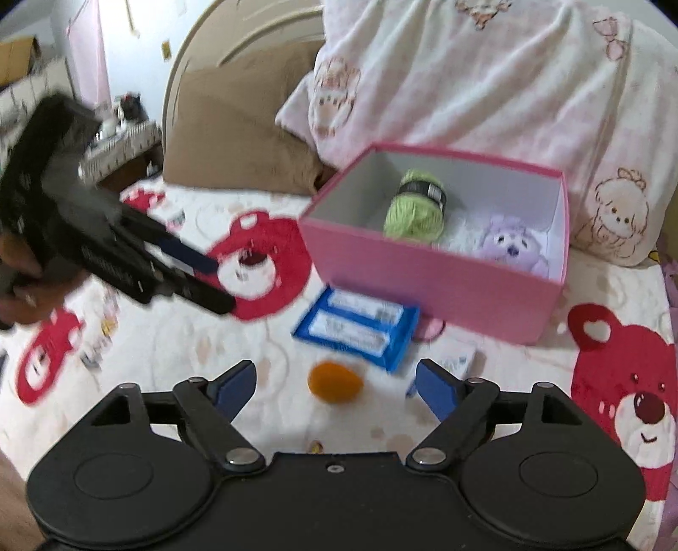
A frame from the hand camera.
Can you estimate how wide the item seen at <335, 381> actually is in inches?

2.1

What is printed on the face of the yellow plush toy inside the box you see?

The plush toy in the box is purple, not yellow, and it has a small face with dark eyes.

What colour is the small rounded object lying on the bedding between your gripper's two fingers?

The small rounded object is orange.

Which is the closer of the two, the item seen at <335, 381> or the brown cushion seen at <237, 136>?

item seen at <335, 381>

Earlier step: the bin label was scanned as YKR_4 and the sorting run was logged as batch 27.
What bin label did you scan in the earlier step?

The bin label scanned was YKR_4.

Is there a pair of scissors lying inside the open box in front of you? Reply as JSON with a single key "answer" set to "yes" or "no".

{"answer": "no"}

